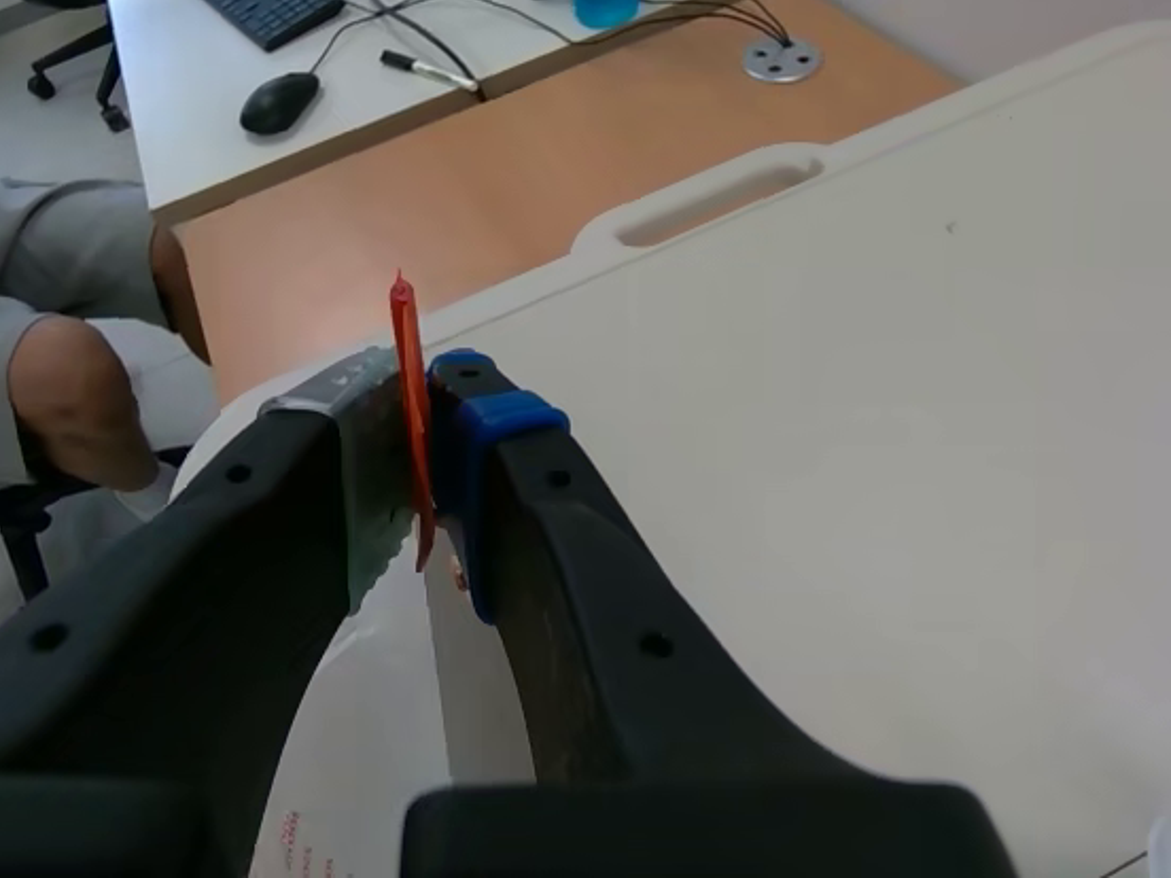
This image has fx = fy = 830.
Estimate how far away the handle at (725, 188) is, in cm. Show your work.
Physical span ≈ 13.0 cm
Endpoints: (572, 252), (827, 147)
Span in pixels = √((827 - 572)² + (252 - 147)²) = 276 px
Distance from the camera = focal length · physical span / span in pixels = 830 · 13.0 / 276 = 39.1 cm
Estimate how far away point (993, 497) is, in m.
0.270
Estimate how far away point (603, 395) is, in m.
0.319
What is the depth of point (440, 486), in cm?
11.7
